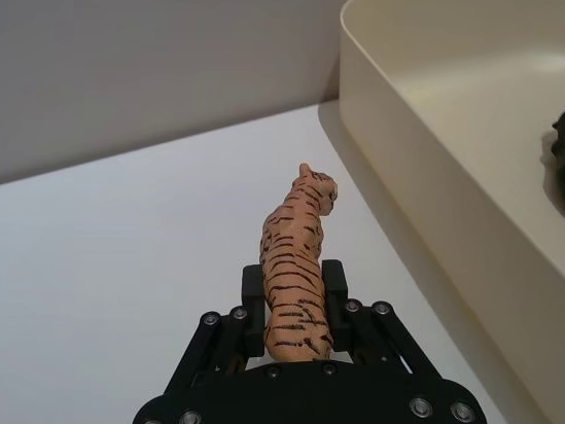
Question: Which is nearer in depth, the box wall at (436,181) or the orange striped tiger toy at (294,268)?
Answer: The orange striped tiger toy.

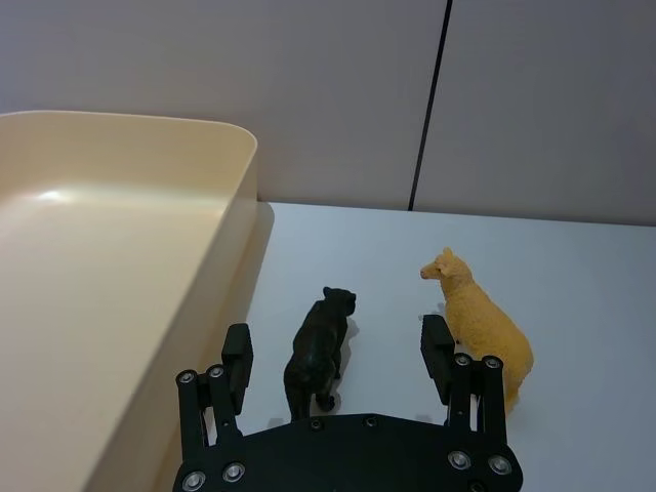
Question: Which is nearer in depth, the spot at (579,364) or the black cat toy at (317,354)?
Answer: The black cat toy at (317,354).

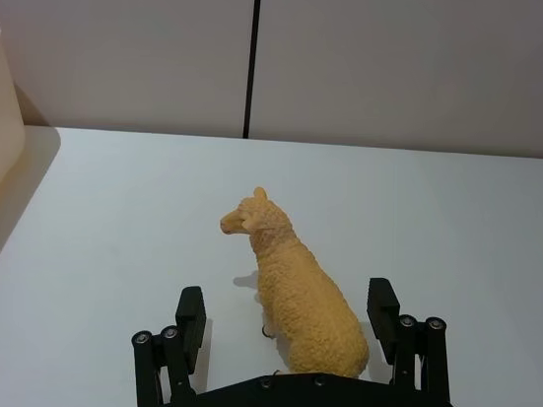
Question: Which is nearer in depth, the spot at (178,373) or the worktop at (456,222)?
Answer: The spot at (178,373).

